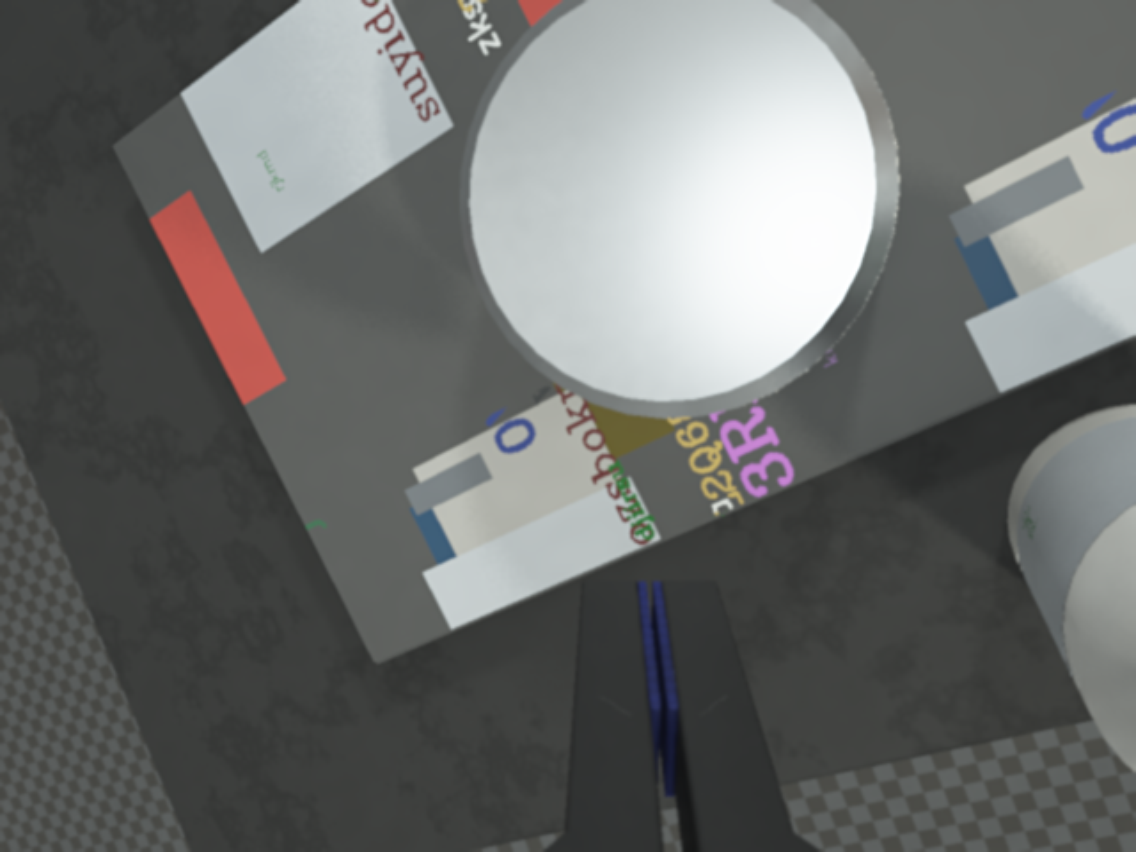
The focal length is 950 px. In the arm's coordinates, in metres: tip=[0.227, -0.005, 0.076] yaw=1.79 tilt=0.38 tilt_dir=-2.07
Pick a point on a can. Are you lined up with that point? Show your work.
Can: pixel (678, 197)
Where the gripper would land: (719, 507)
Offset right in the picture ~ -0.002 m
Offset up in the picture ~ 0.067 m
Picture right, in the arm's axes = (cos(yaw), sin(yaw)) = (cos(1.79), sin(1.79)) = (-0.217, 0.976)
Picture up, in the arm's axes = (-sin(yaw), cos(yaw)) = (-0.976, -0.217)
Move = offset right * picture right + offset up * picture up = -0.002 * (-0.217, 0.976) + 0.067 * (-0.976, -0.217) = (-0.065, -0.016) m
Target = tip + move = (0.227, -0.005) + (-0.065, -0.016) = (0.162, -0.021) m
Length of the move = sqrt((-0.065)**2 + (-0.016)**2) = 0.067 m
Lined up (within 0.02 m)? 0.067 >= 0.02, so no
